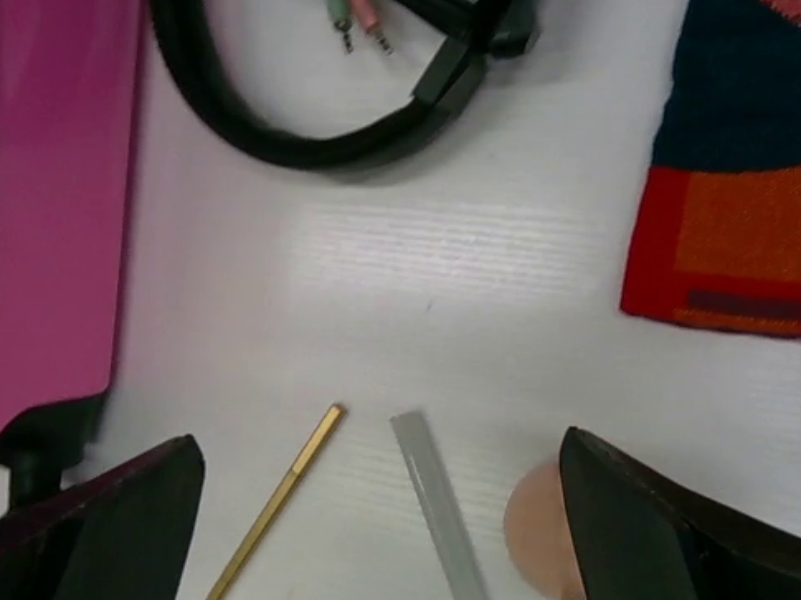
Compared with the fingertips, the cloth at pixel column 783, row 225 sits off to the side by 5.2 inches right.
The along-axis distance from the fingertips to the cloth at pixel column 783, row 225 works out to 3.6 inches.
